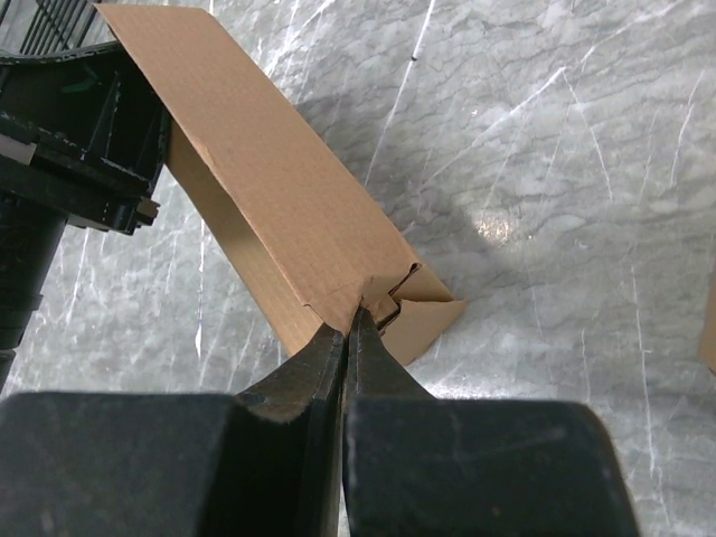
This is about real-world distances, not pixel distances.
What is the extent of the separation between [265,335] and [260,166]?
165 millimetres

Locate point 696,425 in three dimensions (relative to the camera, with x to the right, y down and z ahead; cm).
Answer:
(13.6, 6.6, 18.0)

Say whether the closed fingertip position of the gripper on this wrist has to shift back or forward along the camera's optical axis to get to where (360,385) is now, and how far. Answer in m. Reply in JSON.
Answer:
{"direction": "back", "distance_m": 0.066}

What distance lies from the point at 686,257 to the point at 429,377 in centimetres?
13.2

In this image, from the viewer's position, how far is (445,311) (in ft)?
0.675

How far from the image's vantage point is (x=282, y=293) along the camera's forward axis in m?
0.215

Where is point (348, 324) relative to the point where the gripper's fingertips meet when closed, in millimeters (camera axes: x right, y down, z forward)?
(0, -1, -21)

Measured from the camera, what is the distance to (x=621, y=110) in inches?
7.84

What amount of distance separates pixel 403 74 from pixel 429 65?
0.053ft

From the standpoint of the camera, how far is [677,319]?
185 mm

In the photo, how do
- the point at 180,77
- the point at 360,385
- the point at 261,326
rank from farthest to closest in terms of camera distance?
the point at 261,326 → the point at 180,77 → the point at 360,385

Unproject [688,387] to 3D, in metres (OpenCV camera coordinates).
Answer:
(0.135, 0.051, 0.182)

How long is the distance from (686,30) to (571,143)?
63 millimetres

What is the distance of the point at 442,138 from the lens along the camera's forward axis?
242 millimetres

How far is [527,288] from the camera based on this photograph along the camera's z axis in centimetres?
21.6

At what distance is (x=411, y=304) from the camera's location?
0.552 ft

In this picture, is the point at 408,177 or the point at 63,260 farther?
the point at 63,260

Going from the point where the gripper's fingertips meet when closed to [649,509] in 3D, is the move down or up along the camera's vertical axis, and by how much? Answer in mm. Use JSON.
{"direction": "down", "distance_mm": 86}

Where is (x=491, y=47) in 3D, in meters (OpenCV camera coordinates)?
(0.066, -0.115, 0.231)

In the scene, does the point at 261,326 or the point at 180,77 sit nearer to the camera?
the point at 180,77

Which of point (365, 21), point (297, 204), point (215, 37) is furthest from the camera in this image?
point (365, 21)

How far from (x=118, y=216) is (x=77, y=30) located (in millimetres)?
401

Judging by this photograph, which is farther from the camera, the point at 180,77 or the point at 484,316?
the point at 484,316

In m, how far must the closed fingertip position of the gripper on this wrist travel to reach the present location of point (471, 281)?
0.101

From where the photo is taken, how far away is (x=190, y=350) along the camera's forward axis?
33.7 cm

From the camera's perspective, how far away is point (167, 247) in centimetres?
35.8

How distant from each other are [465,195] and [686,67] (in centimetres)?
10.8
